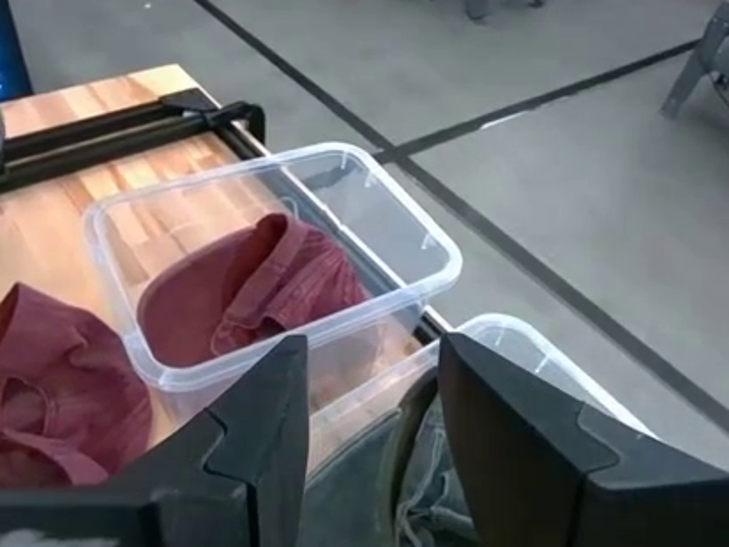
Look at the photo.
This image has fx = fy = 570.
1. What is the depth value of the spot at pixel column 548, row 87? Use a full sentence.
From where the picture was taken, the spot at pixel column 548, row 87 is about 2.86 metres away.
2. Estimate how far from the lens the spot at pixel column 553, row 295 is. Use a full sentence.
From where the picture was taken, the spot at pixel column 553, row 295 is about 1.88 metres away.
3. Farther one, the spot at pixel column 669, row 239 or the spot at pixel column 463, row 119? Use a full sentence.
Between the spot at pixel column 463, row 119 and the spot at pixel column 669, row 239, the one that lies farther from the camera is the spot at pixel column 463, row 119.
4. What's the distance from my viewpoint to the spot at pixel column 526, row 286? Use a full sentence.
The distance from the camera to the spot at pixel column 526, row 286 comes out to 1.89 metres.
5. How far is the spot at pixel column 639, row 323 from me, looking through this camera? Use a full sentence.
The distance from the camera to the spot at pixel column 639, row 323 comes out to 1.85 metres.
